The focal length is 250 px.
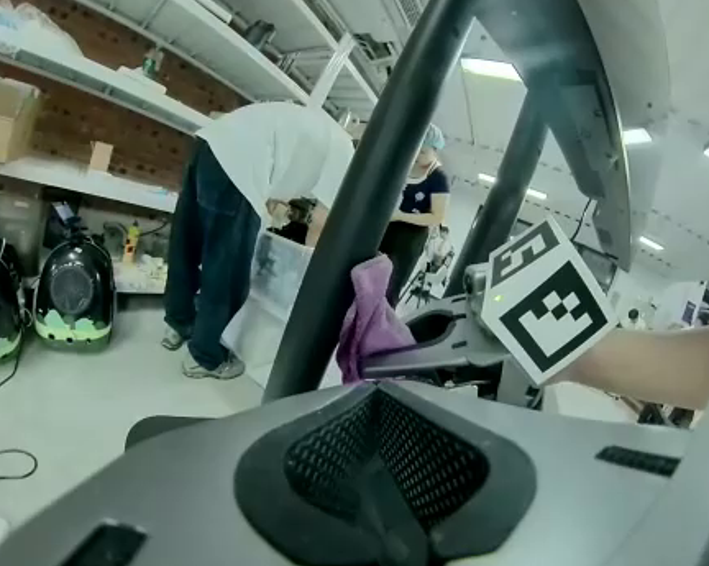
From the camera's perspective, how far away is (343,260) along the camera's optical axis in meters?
0.20

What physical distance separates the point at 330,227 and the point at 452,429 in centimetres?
16.3

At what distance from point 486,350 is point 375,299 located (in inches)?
3.56

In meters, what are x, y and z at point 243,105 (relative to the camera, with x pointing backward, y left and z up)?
(-1.536, 0.863, 1.321)

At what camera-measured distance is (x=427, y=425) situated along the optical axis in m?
0.08

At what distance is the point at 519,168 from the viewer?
0.27m

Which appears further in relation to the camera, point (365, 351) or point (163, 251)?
point (163, 251)

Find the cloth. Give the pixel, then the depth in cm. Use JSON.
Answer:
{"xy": [370, 315], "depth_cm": 19.6}

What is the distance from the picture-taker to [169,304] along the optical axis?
925 mm

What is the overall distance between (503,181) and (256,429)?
1.199ft

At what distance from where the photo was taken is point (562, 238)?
0.345ft

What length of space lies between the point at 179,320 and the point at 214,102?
1.50m

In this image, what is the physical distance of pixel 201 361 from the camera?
907 mm

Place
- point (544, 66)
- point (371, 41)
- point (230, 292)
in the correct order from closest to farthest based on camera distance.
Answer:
point (544, 66), point (230, 292), point (371, 41)

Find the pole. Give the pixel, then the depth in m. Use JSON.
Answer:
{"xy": [383, 161], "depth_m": 0.177}

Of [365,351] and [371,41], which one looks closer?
[365,351]

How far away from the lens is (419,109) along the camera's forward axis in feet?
0.55

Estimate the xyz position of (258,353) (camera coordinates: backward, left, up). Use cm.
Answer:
(-109.6, 43.9, -32.7)

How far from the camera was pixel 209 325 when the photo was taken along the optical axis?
875 millimetres
